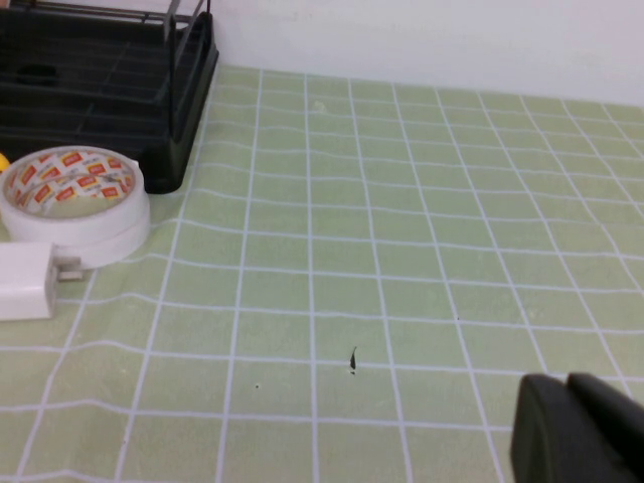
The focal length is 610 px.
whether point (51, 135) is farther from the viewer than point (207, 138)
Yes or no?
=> no
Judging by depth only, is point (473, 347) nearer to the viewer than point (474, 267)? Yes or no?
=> yes
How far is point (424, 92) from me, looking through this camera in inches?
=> roughly 27.6 inches
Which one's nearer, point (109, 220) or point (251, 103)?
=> point (109, 220)
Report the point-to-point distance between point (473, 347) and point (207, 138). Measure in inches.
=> roughly 12.1 inches
